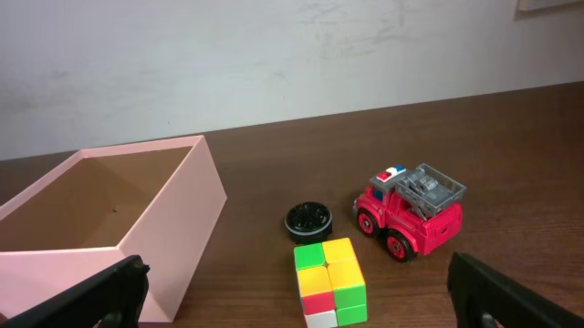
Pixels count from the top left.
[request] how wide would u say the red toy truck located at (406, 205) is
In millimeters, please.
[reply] 86 millimeters.
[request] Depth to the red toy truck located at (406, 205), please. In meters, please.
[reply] 0.275 meters.
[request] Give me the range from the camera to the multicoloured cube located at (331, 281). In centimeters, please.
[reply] 22.6 centimeters.
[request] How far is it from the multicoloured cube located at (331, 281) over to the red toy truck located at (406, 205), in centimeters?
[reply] 10.5 centimeters.
